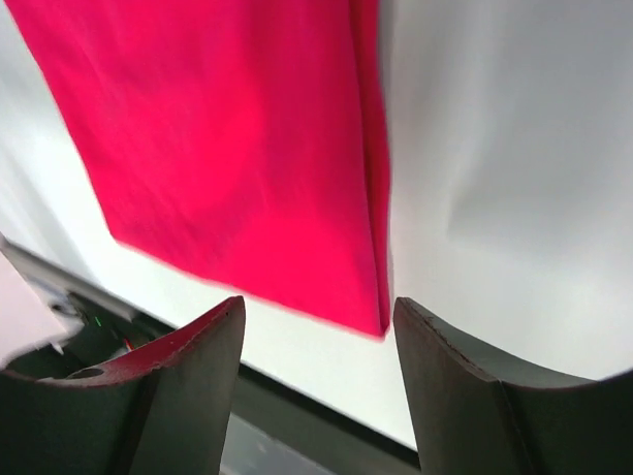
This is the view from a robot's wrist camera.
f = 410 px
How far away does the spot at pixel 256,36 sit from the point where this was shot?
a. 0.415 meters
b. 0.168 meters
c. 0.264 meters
b.
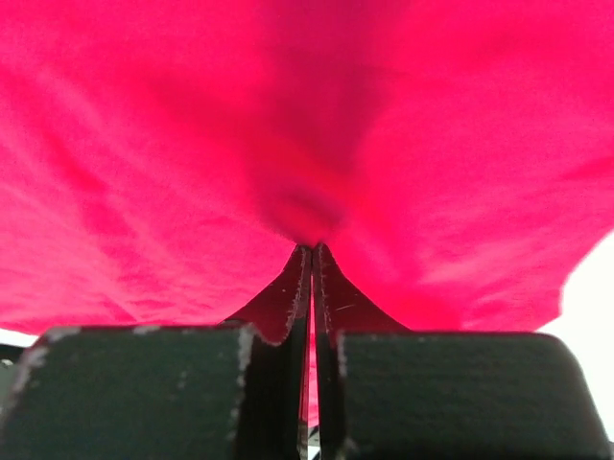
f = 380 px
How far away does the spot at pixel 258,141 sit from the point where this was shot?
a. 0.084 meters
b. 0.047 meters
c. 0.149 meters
c.
